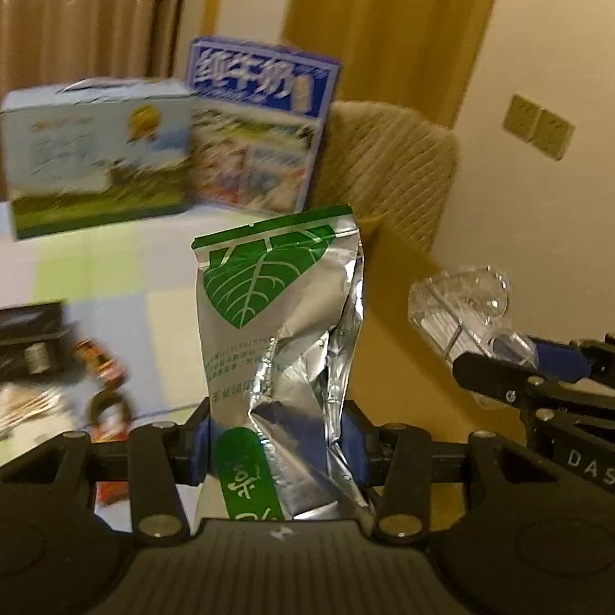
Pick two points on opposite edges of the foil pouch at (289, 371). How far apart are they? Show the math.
True size ≈ 4.5 cm
Endpoints: (206, 378), (350, 367)
Apparent size = √((350 − 206)² + (378 − 367)²) = 144 px
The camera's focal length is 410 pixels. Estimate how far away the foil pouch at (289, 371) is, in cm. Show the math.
Depth = focal length × true size ÷ apparent size = 410 × 4.5 ÷ 144 = 12.8 cm
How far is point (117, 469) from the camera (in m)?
0.087
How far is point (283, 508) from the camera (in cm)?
10.9
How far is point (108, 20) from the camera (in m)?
1.017
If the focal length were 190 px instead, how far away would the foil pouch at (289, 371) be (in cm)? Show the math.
Depth = focal length × true size ÷ apparent size = 190 × 4.5 ÷ 144 = 5.9 cm
